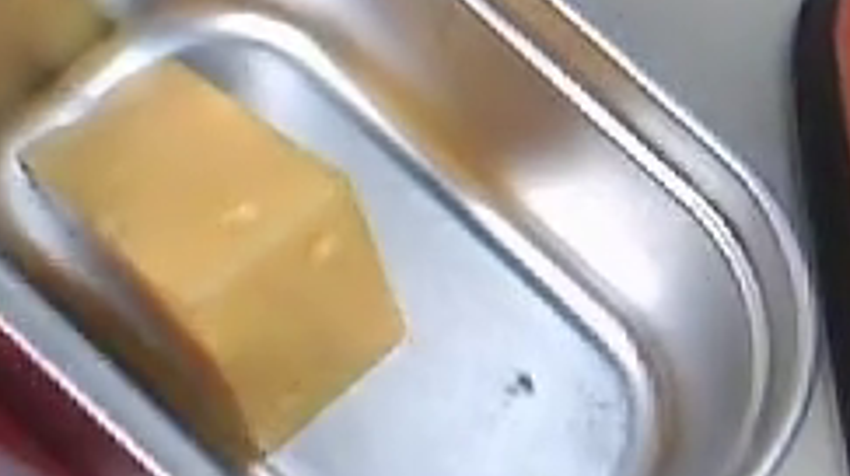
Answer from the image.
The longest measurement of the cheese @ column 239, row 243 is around 6.6cm.
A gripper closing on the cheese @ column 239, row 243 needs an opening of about 3.6cm.
